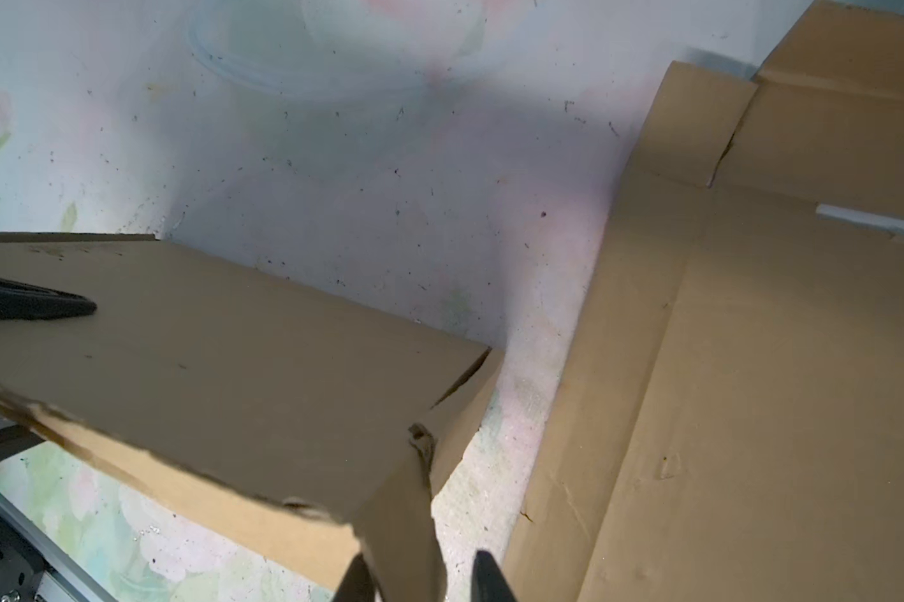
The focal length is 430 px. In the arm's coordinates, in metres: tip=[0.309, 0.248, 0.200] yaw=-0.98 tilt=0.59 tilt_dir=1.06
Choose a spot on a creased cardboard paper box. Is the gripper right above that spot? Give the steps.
Creased cardboard paper box: pixel (764, 532)
Going straight down, the gripper lands at: (437, 533)
Error right in the picture: about 0.141 m
Error up in the picture: about -0.046 m
Picture right, in the arm's axes = (cos(yaw), sin(yaw)) = (cos(-0.98), sin(-0.98)) = (0.557, -0.830)
Picture up, in the arm's axes = (-sin(yaw), cos(yaw)) = (0.830, 0.557)
Move = error right * picture right + error up * picture up = 0.141 * (0.557, -0.830) + (-0.046) * (0.830, 0.557) = (0.040, -0.143) m
Goal = tip + move = (0.309, 0.248) + (0.040, -0.143) = (0.349, 0.105) m
Distance to move = sqrt(0.040^2 + (-0.143)^2) = 0.148 m
Lined up (within 0.02 m)? 0.148 >= 0.02, so no
